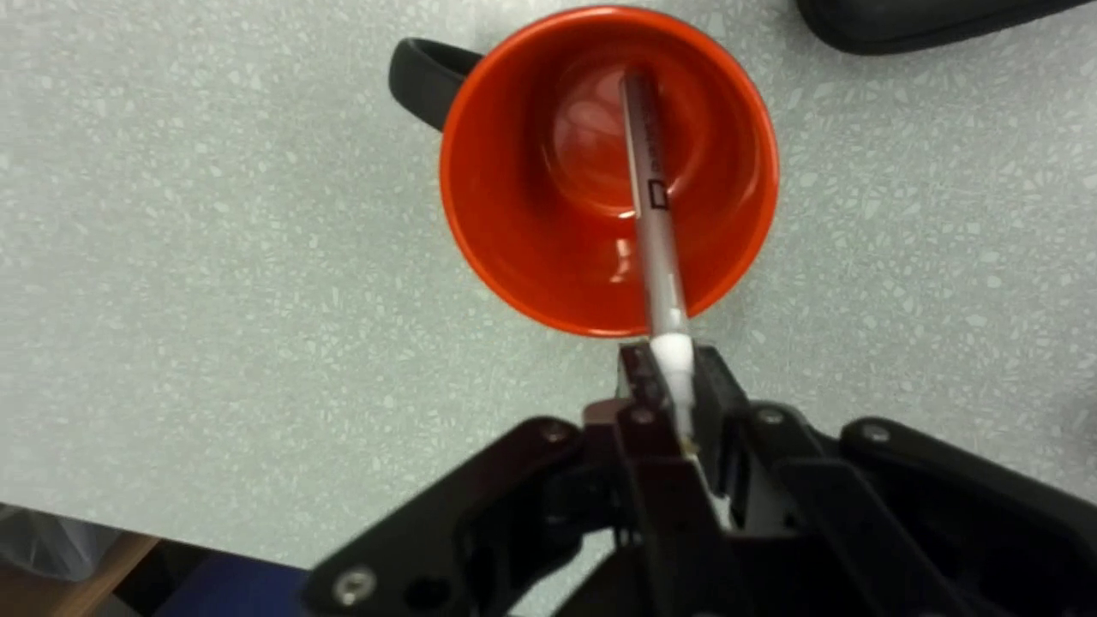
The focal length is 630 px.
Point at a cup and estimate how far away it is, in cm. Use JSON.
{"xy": [519, 104], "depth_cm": 19.6}
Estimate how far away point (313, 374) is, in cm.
32.4
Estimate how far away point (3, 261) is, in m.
0.328
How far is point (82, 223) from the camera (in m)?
0.308
